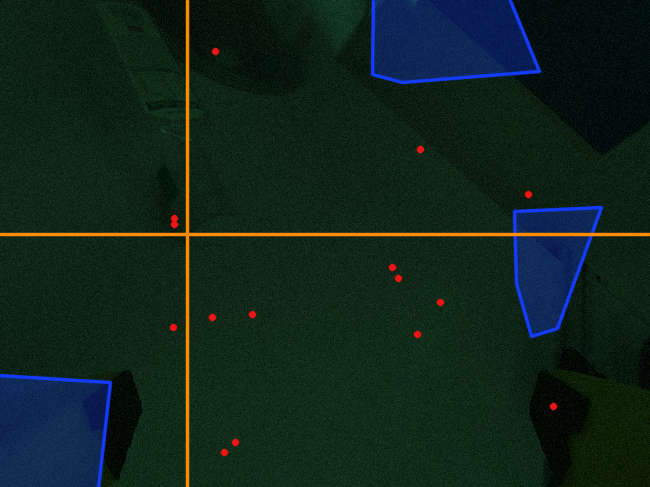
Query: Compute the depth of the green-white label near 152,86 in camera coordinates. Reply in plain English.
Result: I'd estimate 0.280 metres.
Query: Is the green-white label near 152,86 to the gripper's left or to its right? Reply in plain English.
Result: My answer: left.
